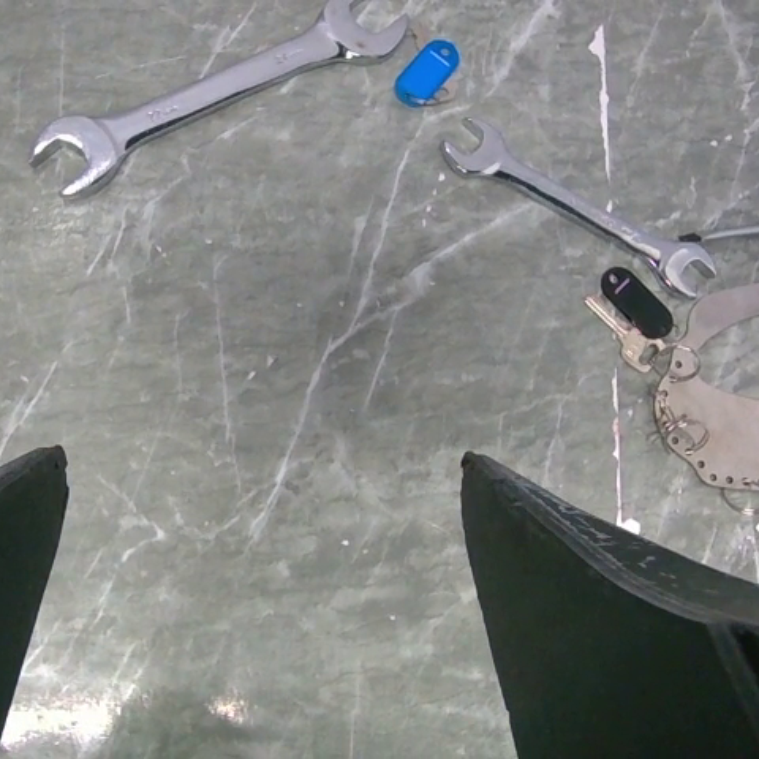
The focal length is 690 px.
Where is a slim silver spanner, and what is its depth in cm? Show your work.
Pixel: (489, 162)
Edge pixels: (475, 150), (709, 277)
Span in the image = √((709 − 475)² + (277 − 150)²) = 266 px
Physical span ≈ 15.6 cm
Distance = focal length × physical span ÷ span in the image = 690 × 15.6 ÷ 266 = 40.5 cm
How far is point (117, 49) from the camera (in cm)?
38.0
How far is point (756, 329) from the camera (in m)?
0.392
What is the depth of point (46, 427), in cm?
34.5
